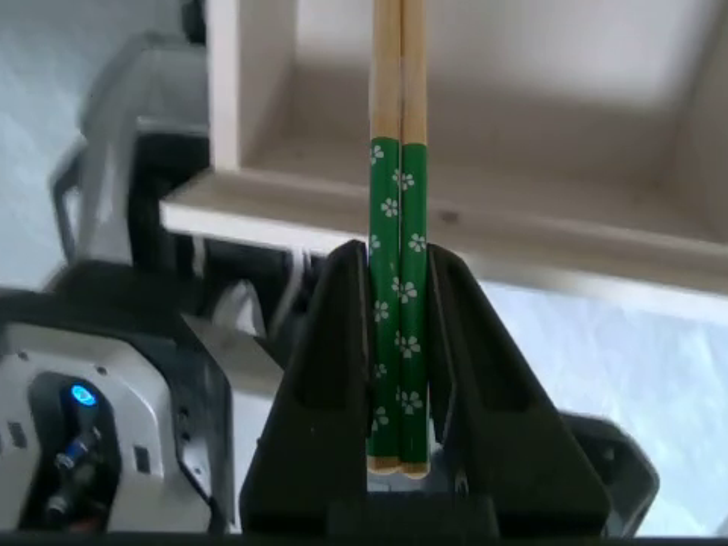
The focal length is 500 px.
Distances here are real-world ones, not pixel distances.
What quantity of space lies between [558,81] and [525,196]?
106 millimetres

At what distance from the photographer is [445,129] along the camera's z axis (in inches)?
17.31

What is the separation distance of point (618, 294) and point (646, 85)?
0.203 metres

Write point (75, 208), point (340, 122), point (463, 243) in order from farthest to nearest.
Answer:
point (75, 208) > point (340, 122) > point (463, 243)

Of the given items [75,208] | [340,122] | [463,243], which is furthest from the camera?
[75,208]

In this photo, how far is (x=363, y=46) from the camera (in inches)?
16.40

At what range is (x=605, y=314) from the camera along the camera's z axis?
2.772 feet

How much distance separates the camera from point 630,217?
0.370m

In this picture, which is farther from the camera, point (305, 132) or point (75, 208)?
point (75, 208)

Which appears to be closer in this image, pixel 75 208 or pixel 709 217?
pixel 709 217

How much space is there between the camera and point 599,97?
16.14 inches

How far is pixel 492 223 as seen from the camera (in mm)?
340

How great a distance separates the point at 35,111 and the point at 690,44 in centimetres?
96.4

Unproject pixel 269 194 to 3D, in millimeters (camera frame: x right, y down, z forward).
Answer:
(-65, -53, 337)

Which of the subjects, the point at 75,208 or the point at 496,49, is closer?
the point at 496,49

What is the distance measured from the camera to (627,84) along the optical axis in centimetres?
40.1

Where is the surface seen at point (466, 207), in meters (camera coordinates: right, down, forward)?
(0.071, -0.046, 0.348)

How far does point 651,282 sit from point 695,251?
5.0 cm

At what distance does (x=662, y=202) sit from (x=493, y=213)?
0.532ft

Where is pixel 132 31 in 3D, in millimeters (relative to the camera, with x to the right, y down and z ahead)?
(-360, -377, 763)

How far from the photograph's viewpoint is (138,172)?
0.655 meters

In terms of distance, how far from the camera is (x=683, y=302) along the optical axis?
298 millimetres

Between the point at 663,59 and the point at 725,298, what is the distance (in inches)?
8.08
